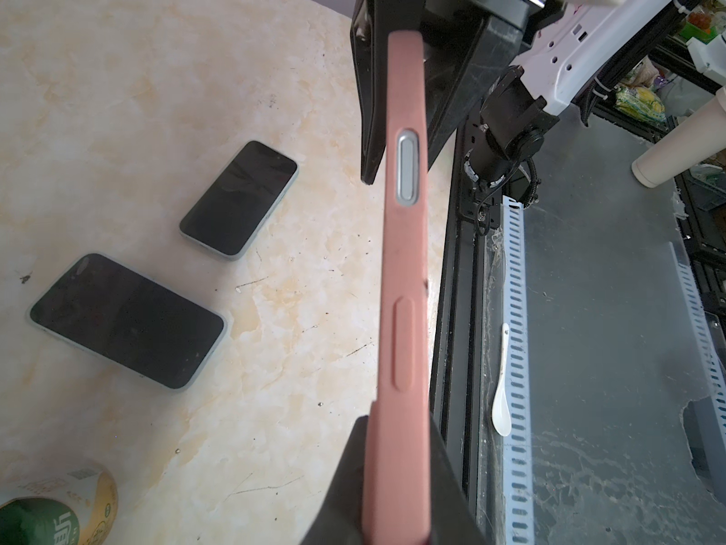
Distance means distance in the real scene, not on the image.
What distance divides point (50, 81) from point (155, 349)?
341 mm

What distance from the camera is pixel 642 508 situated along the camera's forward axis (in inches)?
13.66

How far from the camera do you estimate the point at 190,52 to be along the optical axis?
0.450 meters

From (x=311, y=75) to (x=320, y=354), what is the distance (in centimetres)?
40.8

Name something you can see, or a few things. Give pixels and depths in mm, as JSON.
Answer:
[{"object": "green-and-gold can", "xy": [35, 510], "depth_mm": 193}]

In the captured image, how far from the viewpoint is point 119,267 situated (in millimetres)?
321

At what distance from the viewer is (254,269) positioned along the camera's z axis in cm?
35.9

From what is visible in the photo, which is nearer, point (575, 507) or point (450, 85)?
point (450, 85)

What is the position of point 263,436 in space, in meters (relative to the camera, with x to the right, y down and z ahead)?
(-0.092, 0.144, 0.305)

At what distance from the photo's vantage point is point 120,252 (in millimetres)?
337

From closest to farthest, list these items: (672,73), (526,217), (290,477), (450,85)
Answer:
(450,85) → (290,477) → (526,217) → (672,73)

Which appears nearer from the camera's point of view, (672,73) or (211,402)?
(211,402)

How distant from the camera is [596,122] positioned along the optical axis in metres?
0.624

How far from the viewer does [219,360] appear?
0.320 metres

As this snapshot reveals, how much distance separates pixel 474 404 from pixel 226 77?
1.741 ft

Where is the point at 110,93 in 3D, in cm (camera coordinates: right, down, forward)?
(-31.1, -20.8, 39.9)

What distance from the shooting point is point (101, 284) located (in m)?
0.313

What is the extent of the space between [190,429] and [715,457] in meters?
0.666
